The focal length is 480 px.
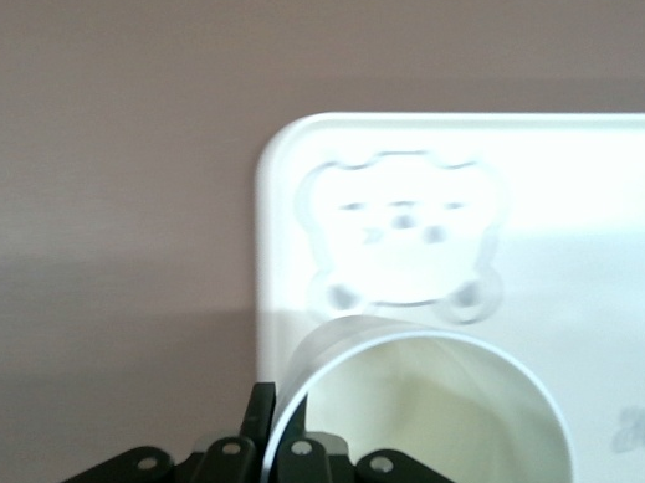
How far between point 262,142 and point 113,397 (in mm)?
147

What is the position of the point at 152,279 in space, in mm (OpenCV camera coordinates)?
(-84, 19, 235)

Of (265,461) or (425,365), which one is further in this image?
(425,365)

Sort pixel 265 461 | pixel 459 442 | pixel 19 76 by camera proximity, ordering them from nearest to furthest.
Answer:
pixel 265 461 → pixel 459 442 → pixel 19 76

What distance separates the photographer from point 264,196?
0.24m

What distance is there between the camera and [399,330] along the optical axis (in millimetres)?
153

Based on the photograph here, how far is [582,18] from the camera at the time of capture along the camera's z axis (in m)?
0.25

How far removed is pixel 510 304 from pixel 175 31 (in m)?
0.22

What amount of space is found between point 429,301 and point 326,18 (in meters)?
0.15

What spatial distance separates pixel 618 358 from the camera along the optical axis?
0.820 ft

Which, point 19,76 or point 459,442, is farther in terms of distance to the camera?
point 19,76

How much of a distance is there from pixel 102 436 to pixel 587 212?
0.27 meters

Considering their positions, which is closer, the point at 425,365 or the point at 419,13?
the point at 425,365

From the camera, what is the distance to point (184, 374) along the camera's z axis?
235 mm

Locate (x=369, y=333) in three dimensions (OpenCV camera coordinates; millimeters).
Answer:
(15, 29, 151)

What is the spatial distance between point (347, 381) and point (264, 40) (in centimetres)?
17.0

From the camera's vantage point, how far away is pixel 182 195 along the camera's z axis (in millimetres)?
237

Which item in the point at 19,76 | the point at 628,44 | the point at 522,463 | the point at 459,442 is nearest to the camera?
the point at 522,463

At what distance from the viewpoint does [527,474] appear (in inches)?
5.85

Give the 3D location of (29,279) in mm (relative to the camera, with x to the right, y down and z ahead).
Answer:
(-144, 19, 231)

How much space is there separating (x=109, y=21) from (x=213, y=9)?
52mm

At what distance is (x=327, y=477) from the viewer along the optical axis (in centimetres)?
10.7

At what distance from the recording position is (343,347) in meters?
0.14
